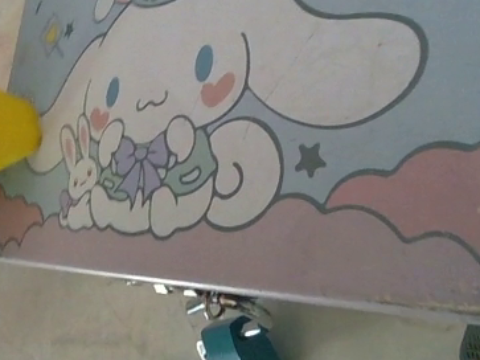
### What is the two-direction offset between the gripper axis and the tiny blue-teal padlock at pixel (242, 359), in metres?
0.012 to the right, 0.052 down

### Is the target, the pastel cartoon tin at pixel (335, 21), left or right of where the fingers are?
right

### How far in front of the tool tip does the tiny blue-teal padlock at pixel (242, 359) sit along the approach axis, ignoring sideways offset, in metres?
0.040

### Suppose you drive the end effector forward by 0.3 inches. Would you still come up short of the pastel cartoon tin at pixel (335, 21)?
Yes.

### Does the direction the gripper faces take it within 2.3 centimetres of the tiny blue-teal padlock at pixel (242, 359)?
No.

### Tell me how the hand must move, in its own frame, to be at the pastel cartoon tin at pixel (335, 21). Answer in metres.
0.022 to the right, 0.052 up, 0.019 forward

